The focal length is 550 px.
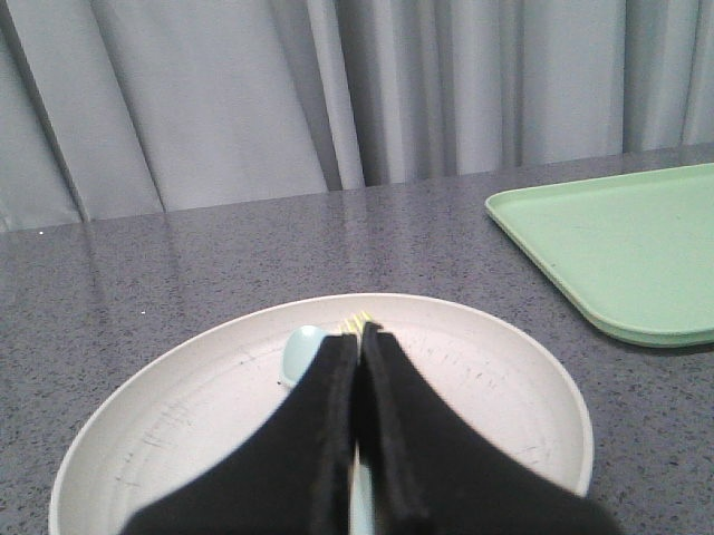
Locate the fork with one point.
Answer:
[356, 323]

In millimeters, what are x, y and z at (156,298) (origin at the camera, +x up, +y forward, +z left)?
(-42, 417, 153)

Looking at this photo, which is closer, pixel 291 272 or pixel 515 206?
pixel 291 272

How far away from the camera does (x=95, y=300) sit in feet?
1.40

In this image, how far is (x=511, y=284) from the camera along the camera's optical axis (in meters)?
0.36

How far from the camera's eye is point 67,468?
8.03 inches

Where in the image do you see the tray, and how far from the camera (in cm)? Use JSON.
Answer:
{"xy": [625, 244], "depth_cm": 39.4}

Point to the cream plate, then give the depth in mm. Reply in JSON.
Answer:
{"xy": [481, 368], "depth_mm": 266}

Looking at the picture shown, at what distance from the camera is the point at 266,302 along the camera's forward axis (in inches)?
15.17

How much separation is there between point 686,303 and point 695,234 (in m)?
0.11

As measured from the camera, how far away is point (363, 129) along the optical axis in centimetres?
65.1

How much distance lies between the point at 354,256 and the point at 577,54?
37.5cm

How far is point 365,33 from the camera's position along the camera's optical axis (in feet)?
2.00

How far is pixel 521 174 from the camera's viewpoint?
2.025 feet

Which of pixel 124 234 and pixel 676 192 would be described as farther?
pixel 124 234

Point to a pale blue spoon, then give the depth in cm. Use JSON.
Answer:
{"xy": [302, 351], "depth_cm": 28.6}

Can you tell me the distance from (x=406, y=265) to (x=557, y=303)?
4.70 inches

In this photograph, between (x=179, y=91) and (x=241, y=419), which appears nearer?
(x=241, y=419)

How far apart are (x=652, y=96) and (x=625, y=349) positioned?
0.47 m

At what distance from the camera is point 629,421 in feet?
0.76

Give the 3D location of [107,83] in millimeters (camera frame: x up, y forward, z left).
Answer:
(171, 591, 268)
